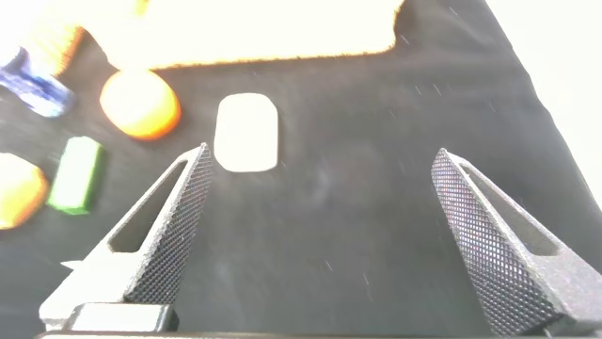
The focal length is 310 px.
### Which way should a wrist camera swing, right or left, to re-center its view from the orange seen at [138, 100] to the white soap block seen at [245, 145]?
right

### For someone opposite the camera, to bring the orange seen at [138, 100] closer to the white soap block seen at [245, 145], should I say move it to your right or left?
left

